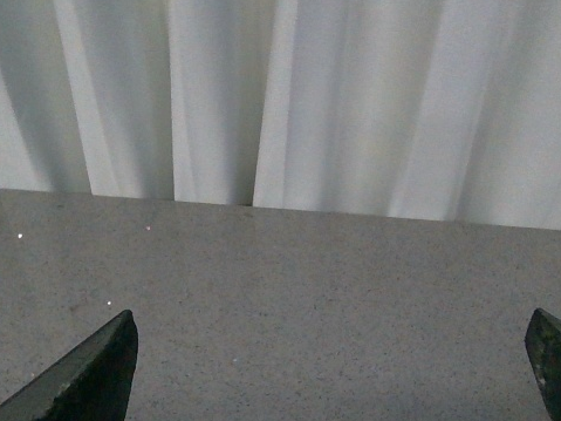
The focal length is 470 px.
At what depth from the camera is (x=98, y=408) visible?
0.266ft

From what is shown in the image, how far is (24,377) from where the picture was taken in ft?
1.377

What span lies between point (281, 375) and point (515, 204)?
0.441m

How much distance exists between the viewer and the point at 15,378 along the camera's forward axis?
418 millimetres

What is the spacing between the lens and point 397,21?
1.859 ft

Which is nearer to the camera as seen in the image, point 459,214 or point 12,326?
point 12,326

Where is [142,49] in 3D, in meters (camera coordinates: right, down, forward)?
(-0.184, -0.213, 0.630)

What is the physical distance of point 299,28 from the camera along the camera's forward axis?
1.833 ft

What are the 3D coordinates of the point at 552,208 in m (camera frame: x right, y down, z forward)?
(0.387, -0.003, 0.660)

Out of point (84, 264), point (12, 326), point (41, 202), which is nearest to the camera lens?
point (12, 326)

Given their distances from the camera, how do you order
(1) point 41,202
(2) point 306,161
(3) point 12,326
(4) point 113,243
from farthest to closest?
1. (1) point 41,202
2. (2) point 306,161
3. (4) point 113,243
4. (3) point 12,326

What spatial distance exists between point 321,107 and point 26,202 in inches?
18.59

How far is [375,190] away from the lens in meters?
0.692

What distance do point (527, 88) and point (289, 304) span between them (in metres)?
0.392

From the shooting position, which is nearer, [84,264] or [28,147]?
[84,264]

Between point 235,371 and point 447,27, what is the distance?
0.438 meters

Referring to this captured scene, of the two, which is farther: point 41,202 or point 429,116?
point 41,202

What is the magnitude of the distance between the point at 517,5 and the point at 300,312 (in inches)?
16.60

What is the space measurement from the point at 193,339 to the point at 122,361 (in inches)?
15.44

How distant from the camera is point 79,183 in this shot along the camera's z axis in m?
0.761

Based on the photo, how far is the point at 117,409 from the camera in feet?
0.291

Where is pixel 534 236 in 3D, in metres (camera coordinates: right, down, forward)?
(0.360, 0.037, 0.656)

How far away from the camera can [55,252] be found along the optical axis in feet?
1.965
